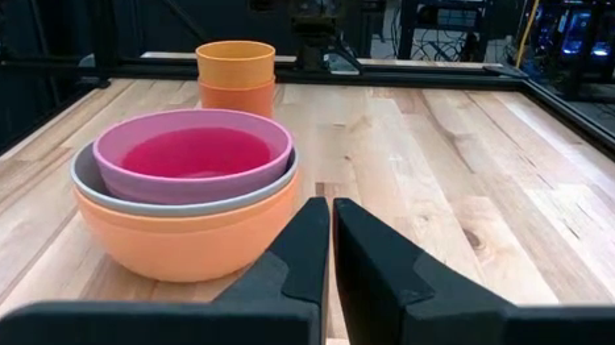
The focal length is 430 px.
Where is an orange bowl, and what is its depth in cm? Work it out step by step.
Position in the image: (235, 62)
Endpoints: (198, 65), (273, 65)
Size in pixels = 273 - 198 = 75 px
Actual size ≈ 7.3 cm
Distance from the camera = focal length * actual size / size in pixels = 430 * 7.3 / 75 = 41.9 cm
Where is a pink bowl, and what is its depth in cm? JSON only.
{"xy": [178, 157], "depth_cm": 39.2}
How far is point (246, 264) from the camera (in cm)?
32.1
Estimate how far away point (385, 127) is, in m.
0.587
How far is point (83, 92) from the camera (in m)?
0.694
